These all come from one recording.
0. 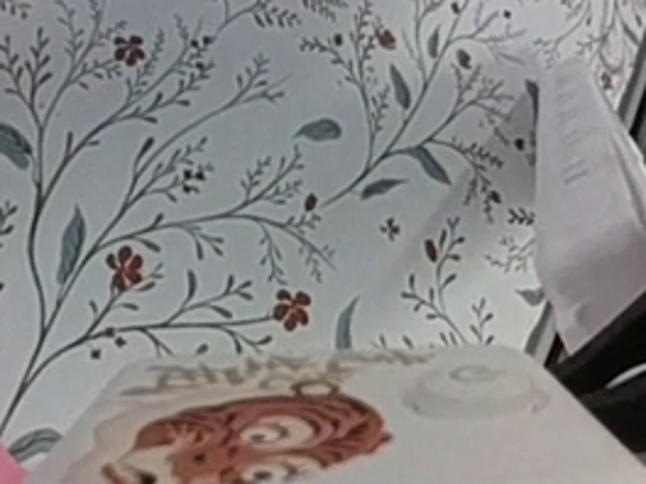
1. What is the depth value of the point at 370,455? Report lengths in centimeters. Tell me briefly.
7.2 centimeters, roughly.
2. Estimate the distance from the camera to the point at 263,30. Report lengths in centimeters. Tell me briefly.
Its depth is about 36.2 centimeters.
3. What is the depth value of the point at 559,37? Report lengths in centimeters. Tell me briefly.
Somewhere near 50.9 centimeters.
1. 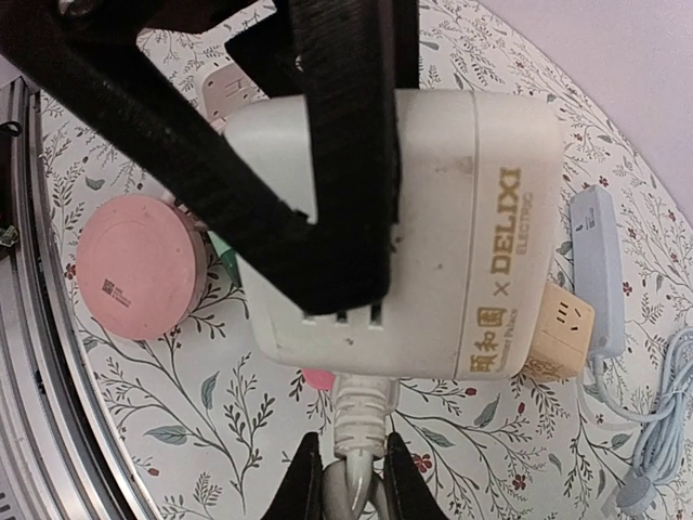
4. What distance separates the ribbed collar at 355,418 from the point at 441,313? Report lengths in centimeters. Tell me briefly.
It's about 3.9 centimeters.
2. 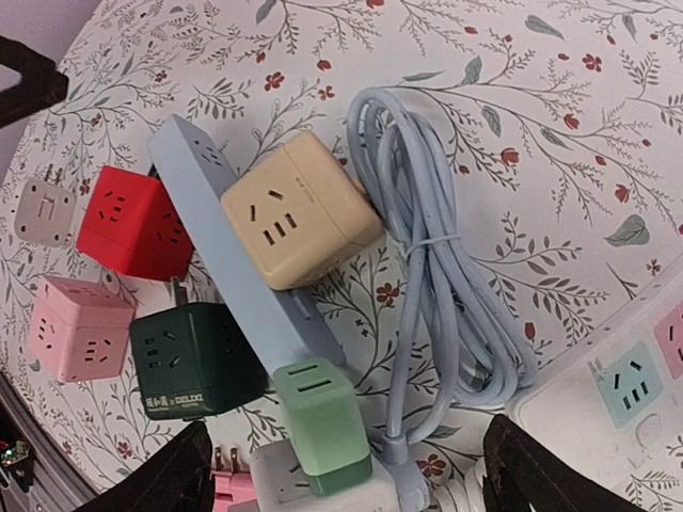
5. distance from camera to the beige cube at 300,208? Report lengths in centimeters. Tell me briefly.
Its depth is about 15.7 centimeters.
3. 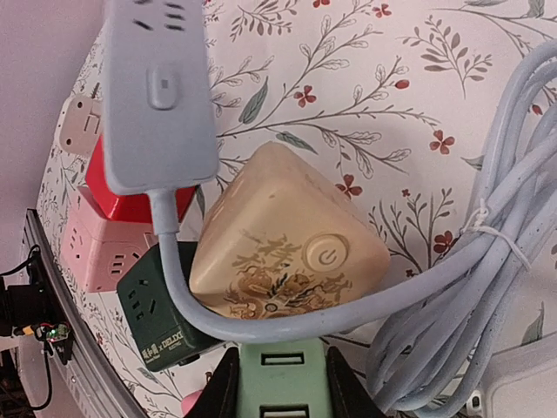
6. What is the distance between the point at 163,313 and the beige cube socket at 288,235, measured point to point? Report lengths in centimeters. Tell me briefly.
Around 8.4 centimeters, point to point.
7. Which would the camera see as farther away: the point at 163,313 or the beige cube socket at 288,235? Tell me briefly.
I think the point at 163,313.
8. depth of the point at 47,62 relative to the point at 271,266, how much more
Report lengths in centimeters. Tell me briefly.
About 25.6 centimeters.
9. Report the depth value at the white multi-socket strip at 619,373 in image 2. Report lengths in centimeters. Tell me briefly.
13.7 centimeters from the camera.
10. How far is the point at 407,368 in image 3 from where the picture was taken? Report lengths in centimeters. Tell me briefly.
8.6 centimeters or so.
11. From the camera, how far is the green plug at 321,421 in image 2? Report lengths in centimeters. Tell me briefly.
About 11.7 centimeters from the camera.
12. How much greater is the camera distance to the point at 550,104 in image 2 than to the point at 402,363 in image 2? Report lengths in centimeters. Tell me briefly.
That's about 4.2 centimeters.
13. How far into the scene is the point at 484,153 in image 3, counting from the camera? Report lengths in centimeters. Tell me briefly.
Approximately 11.9 centimeters.
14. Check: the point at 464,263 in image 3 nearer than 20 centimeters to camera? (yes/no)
Yes.
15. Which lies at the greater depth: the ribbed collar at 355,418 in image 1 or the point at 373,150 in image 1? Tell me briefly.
It's the ribbed collar at 355,418 in image 1.
